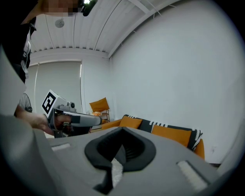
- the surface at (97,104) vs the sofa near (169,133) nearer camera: The sofa near (169,133).
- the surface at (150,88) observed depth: 96.1 centimeters.
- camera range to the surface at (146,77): 100.8 centimeters.
